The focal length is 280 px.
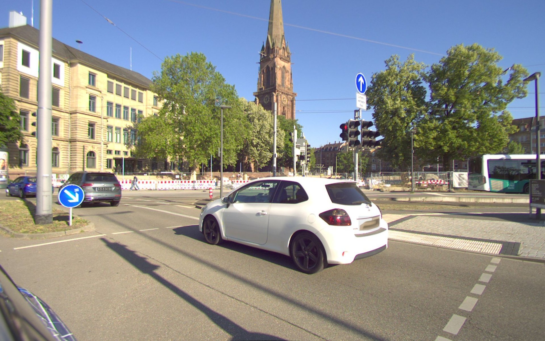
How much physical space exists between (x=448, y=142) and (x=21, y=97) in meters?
58.9

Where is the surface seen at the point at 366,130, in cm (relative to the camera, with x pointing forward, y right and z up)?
(822, 284, 111)

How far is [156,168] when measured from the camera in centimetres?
6262

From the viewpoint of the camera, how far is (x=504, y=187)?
21998 mm

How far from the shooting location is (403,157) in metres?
42.8

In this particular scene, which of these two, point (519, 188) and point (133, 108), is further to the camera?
point (133, 108)

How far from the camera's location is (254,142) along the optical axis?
52313 mm

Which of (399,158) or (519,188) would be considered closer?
(519,188)

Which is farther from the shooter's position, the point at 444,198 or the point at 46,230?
the point at 444,198

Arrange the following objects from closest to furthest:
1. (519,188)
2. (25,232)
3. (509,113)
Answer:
(25,232) < (519,188) < (509,113)

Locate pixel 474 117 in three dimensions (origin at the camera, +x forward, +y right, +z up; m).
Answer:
(37.23, 27.05, 6.62)

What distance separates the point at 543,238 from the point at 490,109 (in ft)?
133

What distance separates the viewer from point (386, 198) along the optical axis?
4290 mm

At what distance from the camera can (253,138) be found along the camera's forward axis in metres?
52.4

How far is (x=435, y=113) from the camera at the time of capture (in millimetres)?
47855

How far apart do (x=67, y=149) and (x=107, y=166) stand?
23.2ft

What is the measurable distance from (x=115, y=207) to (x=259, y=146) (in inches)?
1804

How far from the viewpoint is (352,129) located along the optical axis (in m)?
8.30

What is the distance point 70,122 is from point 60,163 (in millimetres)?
6711

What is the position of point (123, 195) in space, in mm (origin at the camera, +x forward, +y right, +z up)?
(12880, -6605, -1169)

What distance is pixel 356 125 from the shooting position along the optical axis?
8.38 metres

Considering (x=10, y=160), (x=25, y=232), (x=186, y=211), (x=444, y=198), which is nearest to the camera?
(x=25, y=232)

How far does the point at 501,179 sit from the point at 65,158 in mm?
55801
